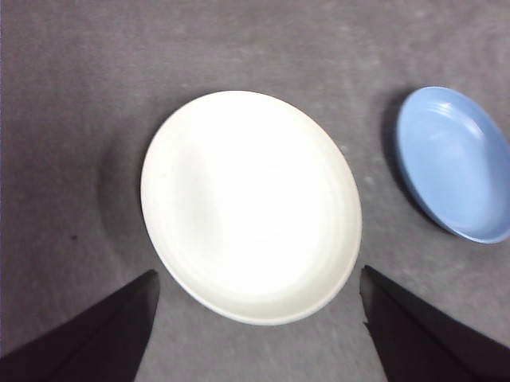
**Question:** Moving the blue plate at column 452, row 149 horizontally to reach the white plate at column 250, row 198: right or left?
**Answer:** Left.

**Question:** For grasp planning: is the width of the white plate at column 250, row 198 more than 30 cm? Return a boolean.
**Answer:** False

